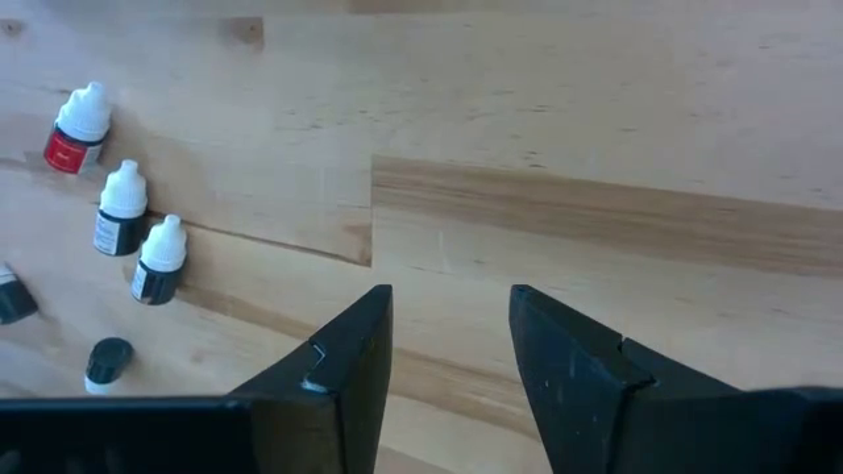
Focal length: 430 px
the white-capped bottle at pixel column 156, row 271 left/right from fingers: left: 131 millimeters
fingertips to the white cap at pixel column 165, row 245 along approach axis: 81 millimeters
the white cap at pixel column 165, row 245 left-right offset from the fingertips: left: 125 millimeters
forward gap from fingertips along the approach axis to the white-capped bottle at pixel column 156, row 271: 80 millimeters
